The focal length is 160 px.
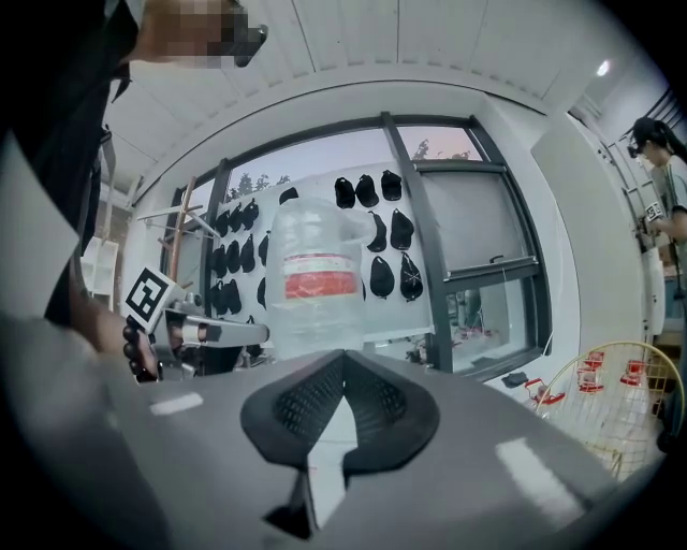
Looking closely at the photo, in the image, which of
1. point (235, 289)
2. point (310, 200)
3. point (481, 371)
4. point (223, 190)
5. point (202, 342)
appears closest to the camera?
point (202, 342)

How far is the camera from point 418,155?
107.7 centimetres

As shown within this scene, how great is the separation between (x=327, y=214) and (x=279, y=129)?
4.983 ft

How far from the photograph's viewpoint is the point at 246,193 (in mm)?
1265

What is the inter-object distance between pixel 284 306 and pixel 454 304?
3.383 ft

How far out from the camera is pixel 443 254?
2.932 feet

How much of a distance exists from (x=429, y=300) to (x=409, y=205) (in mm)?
627

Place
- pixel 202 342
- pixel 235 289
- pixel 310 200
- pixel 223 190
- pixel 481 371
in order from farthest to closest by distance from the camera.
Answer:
pixel 223 190, pixel 235 289, pixel 481 371, pixel 310 200, pixel 202 342

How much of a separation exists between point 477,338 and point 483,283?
40.4 centimetres

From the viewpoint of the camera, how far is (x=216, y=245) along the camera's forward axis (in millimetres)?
1191

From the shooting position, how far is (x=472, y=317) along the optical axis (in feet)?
2.99

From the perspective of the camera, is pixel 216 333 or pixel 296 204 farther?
pixel 296 204

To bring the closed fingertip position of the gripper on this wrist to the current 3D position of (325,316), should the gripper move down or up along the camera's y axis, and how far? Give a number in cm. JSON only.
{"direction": "down", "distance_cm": 5.0}

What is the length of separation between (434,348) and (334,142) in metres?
1.77

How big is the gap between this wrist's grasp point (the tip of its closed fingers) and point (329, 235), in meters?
0.33

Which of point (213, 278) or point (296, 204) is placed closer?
point (296, 204)

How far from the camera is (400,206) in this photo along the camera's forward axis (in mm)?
1022

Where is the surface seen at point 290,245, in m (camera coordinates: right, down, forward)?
(-0.136, -0.063, 0.383)

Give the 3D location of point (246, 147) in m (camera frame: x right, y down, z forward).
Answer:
(-1.020, -1.266, 1.268)

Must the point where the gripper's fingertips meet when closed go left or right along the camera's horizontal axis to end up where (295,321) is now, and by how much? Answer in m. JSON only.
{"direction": "left", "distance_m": 0.108}

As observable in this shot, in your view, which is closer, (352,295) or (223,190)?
(352,295)

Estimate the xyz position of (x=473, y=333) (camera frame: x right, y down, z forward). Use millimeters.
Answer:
(877, 429, 900)

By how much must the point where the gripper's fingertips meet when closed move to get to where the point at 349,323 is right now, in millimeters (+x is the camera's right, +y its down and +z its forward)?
(16, 75, 275)

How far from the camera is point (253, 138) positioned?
118.5 cm

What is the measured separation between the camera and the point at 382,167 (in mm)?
1084

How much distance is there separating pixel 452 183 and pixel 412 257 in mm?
645

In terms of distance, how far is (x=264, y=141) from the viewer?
4.123 ft
